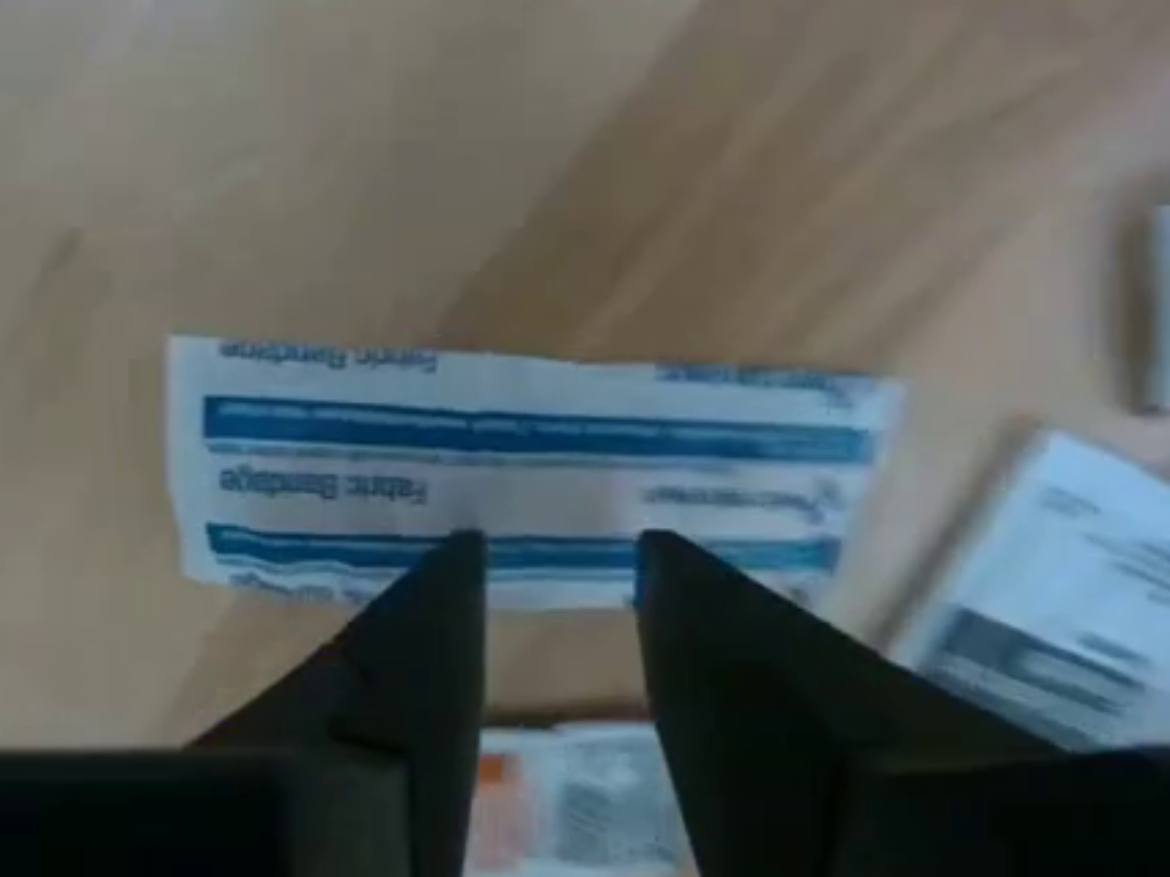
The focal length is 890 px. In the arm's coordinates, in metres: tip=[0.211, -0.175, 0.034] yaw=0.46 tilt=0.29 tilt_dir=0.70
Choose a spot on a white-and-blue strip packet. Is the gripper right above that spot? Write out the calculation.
White-and-blue strip packet: pixel (521, 464)
Going straight down, the gripper lands at: (536, 540)
Gap right in the picture ≈ -0.002 m
Gap up in the picture ≈ 0.011 m
Picture right, in the arm's axes = (cos(yaw), sin(yaw)) = (cos(0.46), sin(0.46)) = (0.896, 0.444)
Picture up, in the arm's axes = (-sin(yaw), cos(yaw)) = (-0.444, 0.896)
Move = gap right · picture right + gap up · picture up = -0.002 · (0.896, 0.444) + 0.011 · (-0.444, 0.896) = (-0.007, 0.009) m
Target = tip + move = (0.211, -0.175) + (-0.007, 0.009) = (0.204, -0.166) m
Length of the move = √((-0.007)² + 0.009²) = 0.011 m
Lined up (within 0.02 m)? 0.011 < 0.02, so yes
